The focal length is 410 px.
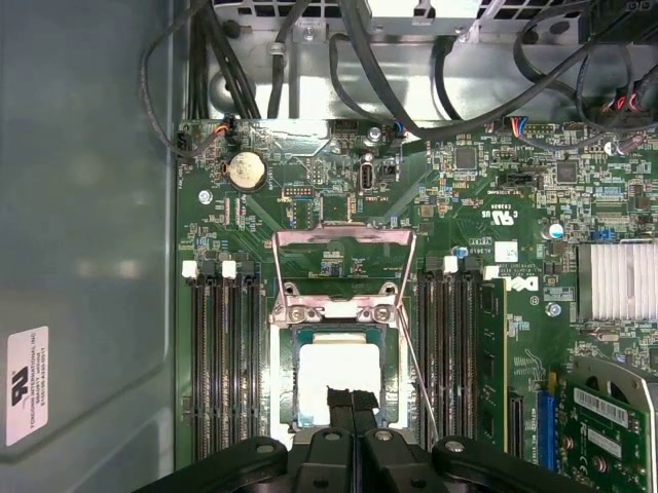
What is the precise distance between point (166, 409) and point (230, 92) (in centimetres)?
18.4

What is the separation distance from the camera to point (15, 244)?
0.371ft

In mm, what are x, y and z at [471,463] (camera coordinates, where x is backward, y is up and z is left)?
(-97, -51, -35)

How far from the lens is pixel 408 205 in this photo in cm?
23.2

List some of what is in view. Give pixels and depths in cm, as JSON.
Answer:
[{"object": "open socket", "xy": [334, 311], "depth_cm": 22.4}]

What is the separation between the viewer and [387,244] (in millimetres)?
231

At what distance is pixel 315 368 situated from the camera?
8.66 inches

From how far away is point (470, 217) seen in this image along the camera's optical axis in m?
0.232

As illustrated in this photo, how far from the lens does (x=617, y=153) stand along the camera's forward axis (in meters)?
0.234

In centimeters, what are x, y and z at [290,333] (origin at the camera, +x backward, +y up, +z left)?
(-22.7, -4.5, 2.0)

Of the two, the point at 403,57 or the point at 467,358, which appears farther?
the point at 403,57

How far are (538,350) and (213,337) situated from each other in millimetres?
184

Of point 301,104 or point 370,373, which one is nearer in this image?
point 370,373

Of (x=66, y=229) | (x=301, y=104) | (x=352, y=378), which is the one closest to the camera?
(x=66, y=229)

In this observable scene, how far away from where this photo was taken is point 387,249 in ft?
0.757

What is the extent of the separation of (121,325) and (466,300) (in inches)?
6.85

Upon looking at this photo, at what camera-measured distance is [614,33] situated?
0.598 ft

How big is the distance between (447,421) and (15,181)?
22.4 cm
